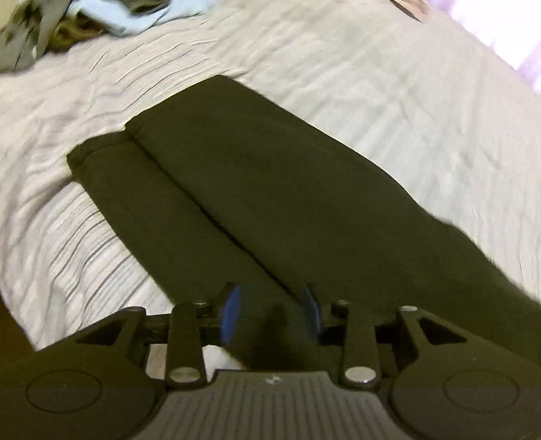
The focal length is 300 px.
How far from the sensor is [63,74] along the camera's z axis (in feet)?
0.87

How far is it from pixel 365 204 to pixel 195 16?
0.42 m

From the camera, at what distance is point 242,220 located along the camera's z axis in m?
0.22

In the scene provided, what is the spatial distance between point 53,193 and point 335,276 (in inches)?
9.25

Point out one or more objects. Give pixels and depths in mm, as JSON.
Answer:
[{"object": "dark trousers", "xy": [278, 186], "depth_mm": 241}, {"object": "bed", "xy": [358, 53], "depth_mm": 400}]

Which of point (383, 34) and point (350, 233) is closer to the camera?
point (350, 233)

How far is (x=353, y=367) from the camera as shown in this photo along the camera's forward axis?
6.4cm

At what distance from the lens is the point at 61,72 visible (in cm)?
26.6

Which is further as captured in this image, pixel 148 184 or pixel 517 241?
pixel 517 241

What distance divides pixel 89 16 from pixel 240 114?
28.9 cm

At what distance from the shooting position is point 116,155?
23.4cm

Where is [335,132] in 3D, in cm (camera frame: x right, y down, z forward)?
(7.0, -9.5, 31.4)

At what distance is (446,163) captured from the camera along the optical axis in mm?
379

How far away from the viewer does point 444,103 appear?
1.517 ft

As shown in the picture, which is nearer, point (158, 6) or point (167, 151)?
point (167, 151)

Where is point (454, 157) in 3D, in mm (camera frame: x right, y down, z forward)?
(284, -95, 395)

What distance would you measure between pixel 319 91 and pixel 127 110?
0.22 metres

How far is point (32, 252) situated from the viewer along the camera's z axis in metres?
0.19
